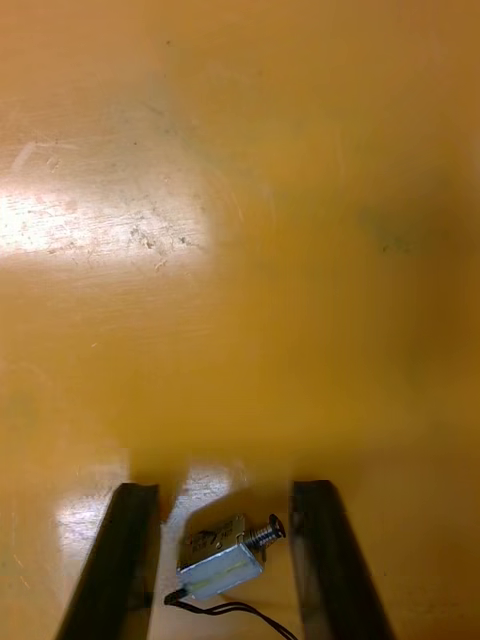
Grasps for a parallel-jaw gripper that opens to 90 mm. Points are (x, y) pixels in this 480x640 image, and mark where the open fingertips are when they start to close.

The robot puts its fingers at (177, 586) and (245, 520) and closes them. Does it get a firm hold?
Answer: No

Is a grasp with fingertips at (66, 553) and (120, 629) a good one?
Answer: No

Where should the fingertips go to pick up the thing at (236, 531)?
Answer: [[186, 500], [249, 598]]

